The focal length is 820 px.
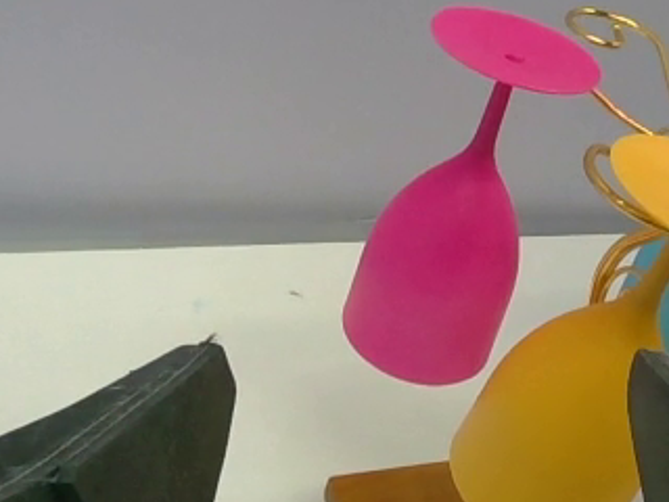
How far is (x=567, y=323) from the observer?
32.1 centimetres

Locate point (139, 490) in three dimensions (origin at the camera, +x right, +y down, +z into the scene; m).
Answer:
(-0.025, 0.032, 0.112)

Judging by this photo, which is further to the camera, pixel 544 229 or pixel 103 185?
pixel 544 229

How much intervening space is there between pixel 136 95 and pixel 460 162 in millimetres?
388

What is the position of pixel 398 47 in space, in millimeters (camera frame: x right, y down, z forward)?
(58, -179, 724)

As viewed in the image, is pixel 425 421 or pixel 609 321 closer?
pixel 609 321

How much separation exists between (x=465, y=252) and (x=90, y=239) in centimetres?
45.7

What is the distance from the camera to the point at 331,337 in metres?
0.692

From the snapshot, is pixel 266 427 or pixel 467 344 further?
pixel 266 427

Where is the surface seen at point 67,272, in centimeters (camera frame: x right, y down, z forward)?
(-21.1, 1.8, 69.4)

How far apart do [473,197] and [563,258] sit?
1.717 feet

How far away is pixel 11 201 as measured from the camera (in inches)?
28.26

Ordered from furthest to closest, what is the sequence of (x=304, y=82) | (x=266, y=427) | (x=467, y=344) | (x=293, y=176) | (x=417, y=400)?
(x=293, y=176), (x=304, y=82), (x=417, y=400), (x=266, y=427), (x=467, y=344)

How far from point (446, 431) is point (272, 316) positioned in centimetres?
17.5

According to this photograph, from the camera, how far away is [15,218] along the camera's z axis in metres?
0.727

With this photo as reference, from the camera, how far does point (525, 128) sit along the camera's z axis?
827 mm

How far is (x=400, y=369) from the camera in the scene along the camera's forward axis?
0.405 m

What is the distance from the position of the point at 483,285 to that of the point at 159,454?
0.924 feet

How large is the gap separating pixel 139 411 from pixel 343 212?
71.8 centimetres

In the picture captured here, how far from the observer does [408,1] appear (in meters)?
0.699

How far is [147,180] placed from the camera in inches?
29.19

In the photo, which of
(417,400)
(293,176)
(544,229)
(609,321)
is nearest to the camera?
(609,321)

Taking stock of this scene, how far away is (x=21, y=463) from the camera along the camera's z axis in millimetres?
94
